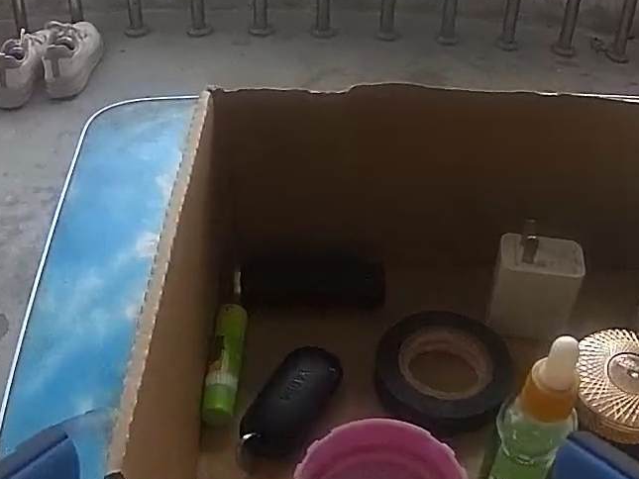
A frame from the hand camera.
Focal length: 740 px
[request] If the white charger and the gold-lidded jar are sorted by x with reverse=True, which ends up last, the gold-lidded jar or the white charger?
[reply] The white charger
[request] If the green tube tows the black tape roll behind it, which way is the pair heading in the image, left or right?
[reply] Left
[request] If I put my fingers on the left side of the black tape roll, from the camera's view, are they between the black tape roll and the green tube?
[reply] Yes
[request] If this photo were mirrored horizontally, would the gold-lidded jar appear to the left or right of the black fob?
[reply] Left
[request] Tapping the dropper bottle seen at (534, 419) on its left side as the camera sees it: will that move the dropper bottle seen at (534, 419) away from the black fob?
[reply] Yes
[request] Picture a shutter sliding up over the image from the bottom. Which gets covered first: the green tube or the pink cup?
[reply] The pink cup
